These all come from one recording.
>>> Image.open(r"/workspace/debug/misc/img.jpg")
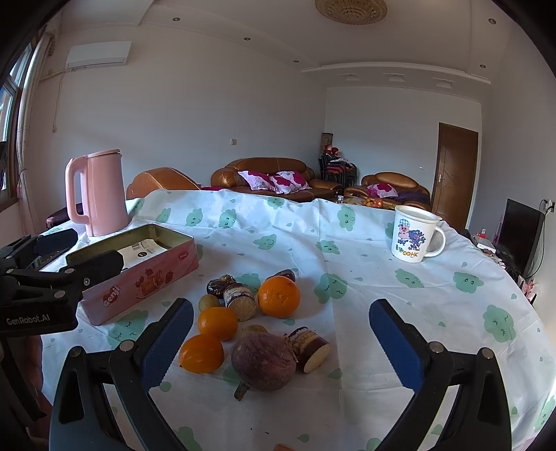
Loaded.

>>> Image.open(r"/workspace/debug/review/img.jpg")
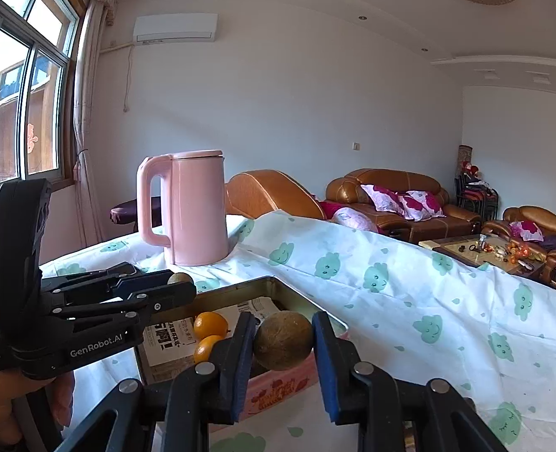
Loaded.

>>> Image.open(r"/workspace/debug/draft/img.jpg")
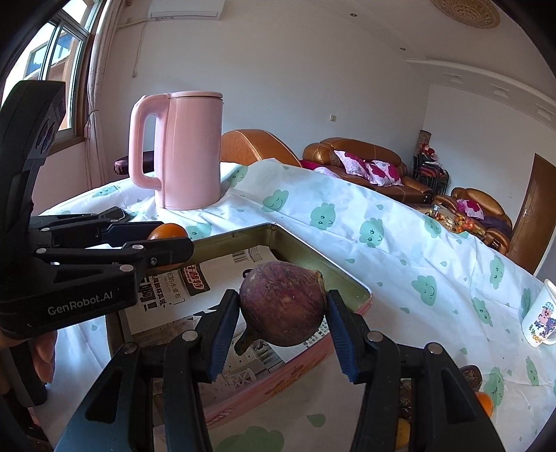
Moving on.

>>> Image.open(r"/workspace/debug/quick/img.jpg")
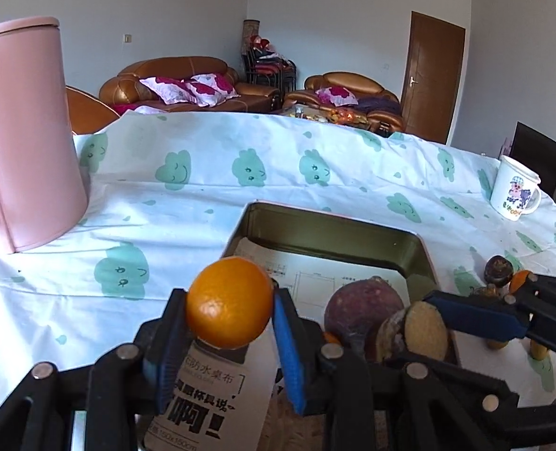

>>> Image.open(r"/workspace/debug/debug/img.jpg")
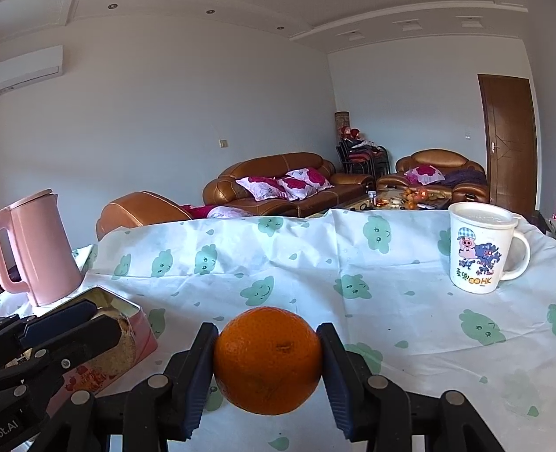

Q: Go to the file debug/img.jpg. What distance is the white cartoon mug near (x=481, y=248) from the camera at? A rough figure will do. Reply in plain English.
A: The camera is 25 cm from the white cartoon mug near (x=481, y=248).
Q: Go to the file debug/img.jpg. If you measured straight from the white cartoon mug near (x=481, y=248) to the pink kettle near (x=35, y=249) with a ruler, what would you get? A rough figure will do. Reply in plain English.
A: They're about 70 cm apart.
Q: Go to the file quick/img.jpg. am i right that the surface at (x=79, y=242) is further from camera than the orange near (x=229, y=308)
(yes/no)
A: Yes
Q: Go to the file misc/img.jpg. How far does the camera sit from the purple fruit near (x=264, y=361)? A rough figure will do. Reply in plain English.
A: It's roughly 13 cm from the lens.
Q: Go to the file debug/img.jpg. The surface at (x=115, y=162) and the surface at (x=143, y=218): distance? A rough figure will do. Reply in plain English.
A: They're about 132 cm apart.
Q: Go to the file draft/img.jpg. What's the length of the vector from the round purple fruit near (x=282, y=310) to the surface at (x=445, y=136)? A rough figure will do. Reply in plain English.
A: It comes to 487 cm.
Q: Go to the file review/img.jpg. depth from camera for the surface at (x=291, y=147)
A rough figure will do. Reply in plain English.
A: Roughly 262 cm from the viewpoint.
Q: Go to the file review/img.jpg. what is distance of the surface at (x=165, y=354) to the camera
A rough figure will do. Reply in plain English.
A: Approximately 24 cm.
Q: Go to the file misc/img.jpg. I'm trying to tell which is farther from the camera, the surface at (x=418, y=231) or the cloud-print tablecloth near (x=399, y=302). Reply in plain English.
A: The surface at (x=418, y=231), I'd say.
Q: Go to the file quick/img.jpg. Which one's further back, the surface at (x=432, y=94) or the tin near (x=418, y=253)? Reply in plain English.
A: The surface at (x=432, y=94), I'd say.
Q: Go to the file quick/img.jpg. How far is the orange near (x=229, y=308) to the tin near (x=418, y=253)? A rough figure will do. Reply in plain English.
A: Best guess: 18 cm.
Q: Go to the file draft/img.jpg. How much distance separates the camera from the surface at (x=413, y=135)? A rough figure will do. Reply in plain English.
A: It's 333 cm away.
